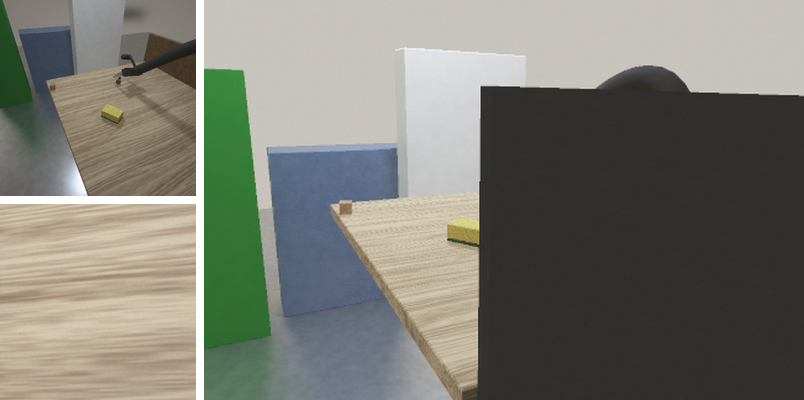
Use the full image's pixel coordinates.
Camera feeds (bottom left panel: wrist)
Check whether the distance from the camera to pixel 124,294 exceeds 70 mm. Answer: Yep.
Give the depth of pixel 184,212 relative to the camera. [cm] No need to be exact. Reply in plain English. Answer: The camera sees pixel 184,212 at a depth of 17 cm.
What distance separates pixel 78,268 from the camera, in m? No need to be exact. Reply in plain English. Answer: The depth of pixel 78,268 is 0.17 m.
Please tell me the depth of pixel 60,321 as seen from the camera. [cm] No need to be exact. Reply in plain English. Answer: The z-distance from the camera to pixel 60,321 is 16 cm.
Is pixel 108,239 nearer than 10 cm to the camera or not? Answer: Nope.
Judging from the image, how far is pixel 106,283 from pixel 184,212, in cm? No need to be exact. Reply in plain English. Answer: Taking depth into account, pixel 106,283 and pixel 184,212 are 7 cm apart.
